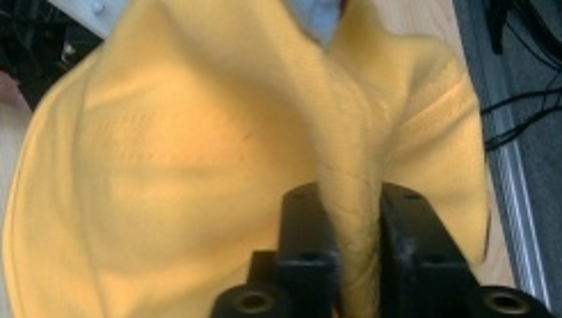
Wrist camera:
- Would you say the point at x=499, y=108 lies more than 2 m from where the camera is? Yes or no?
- no
